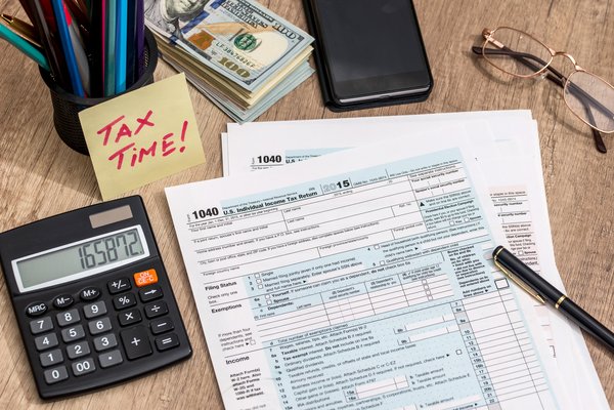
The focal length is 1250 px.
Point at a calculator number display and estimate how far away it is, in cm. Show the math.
Pixel: (80, 258)
Edge pixels: (15, 277), (145, 240)
Size in pixels = sqrt((145 - 15)**2 + (277 - 240)**2) = 135 px
Physical size ~ 8.9 cm
Distance from the camera = focal length * physical size / size in pixels = 1250 * 8.9 / 135 = 82.4 cm
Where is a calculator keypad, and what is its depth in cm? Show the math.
Pixel: (101, 327)
Edge pixels: (36, 350), (167, 304)
Size in pixels = sqrt((167 - 36)**2 + (350 - 304)**2) = 139 px
Physical size ~ 8.9 cm
Distance from the camera = focal length * physical size / size in pixels = 1250 * 8.9 / 139 = 80.0 cm
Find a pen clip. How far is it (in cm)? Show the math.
Pixel: (518, 280)
Edge pixels: (493, 257), (544, 303)
Size in pixels = sqrt((544 - 493)**2 + (303 - 257)**2) = 69 px
Physical size ~ 4.7 cm
Distance from the camera = focal length * physical size / size in pixels = 1250 * 4.7 / 69 = 85.1 cm
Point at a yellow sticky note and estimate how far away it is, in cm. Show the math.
Pixel: (142, 136)
Edge pixels: (94, 166), (191, 105)
Size in pixels = sqrt((191 - 94)**2 + (166 - 105)**2) = 115 px
Physical size ~ 7.7 cm
Distance from the camera = focal length * physical size / size in pixels = 1250 * 7.7 / 115 = 83.7 cm
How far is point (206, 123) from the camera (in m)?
0.895
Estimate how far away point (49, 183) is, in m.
0.861
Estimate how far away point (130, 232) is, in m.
0.837
